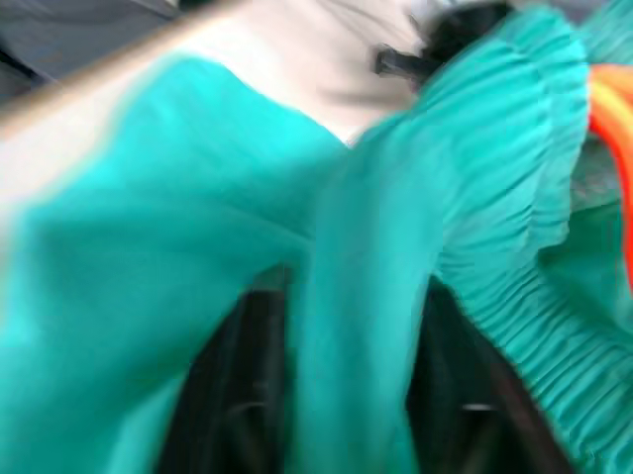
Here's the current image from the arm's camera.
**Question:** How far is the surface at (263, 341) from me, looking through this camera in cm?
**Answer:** 6.5 centimeters.

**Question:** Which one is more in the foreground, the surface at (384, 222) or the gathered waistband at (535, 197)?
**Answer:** The surface at (384, 222).

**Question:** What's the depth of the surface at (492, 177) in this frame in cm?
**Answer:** 8.2 centimeters.

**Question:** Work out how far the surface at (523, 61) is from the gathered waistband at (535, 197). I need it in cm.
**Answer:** 3.1 centimeters.

